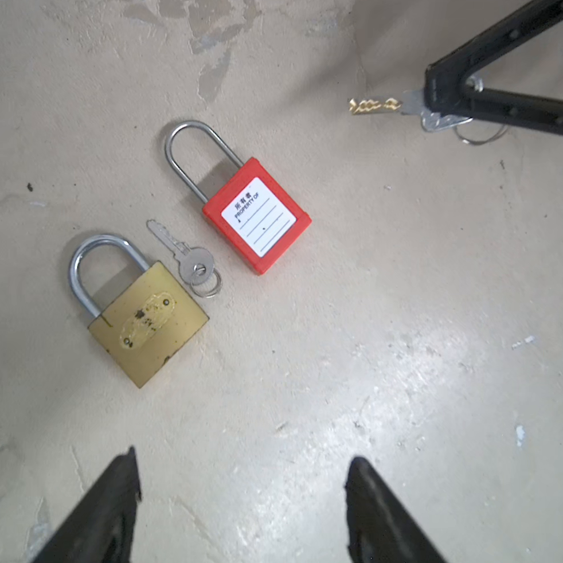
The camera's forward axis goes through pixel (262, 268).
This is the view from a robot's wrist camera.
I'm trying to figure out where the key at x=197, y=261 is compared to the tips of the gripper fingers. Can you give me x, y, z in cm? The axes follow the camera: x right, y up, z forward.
[-2.4, 5.0, 11.8]
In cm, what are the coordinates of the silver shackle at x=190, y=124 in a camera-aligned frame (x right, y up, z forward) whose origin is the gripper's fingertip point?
[-2.8, 11.9, 11.5]
